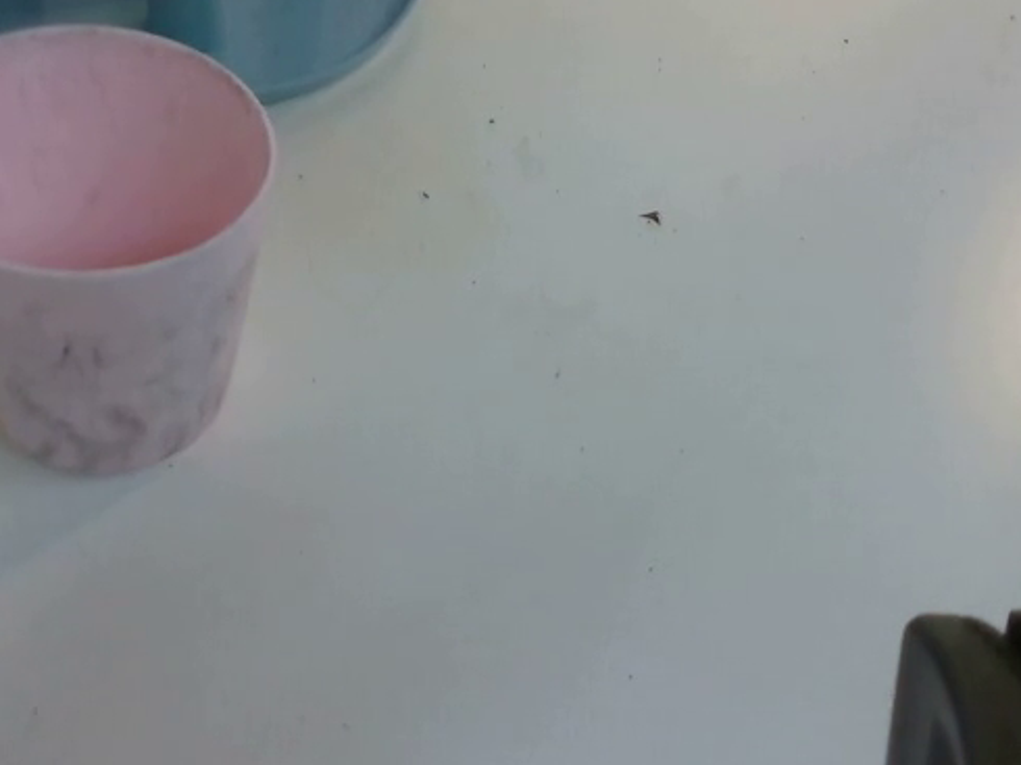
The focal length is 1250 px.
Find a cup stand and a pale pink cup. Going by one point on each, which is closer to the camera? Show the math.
Cup stand: pixel (292, 7), depth ≈ 45.2 cm
Pale pink cup: pixel (80, 169), depth ≈ 31.2 cm
Comparison: 31.2 < 45.2
Closer: pale pink cup
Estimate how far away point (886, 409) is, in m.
0.391
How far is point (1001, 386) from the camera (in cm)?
40.7
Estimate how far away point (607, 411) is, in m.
0.368
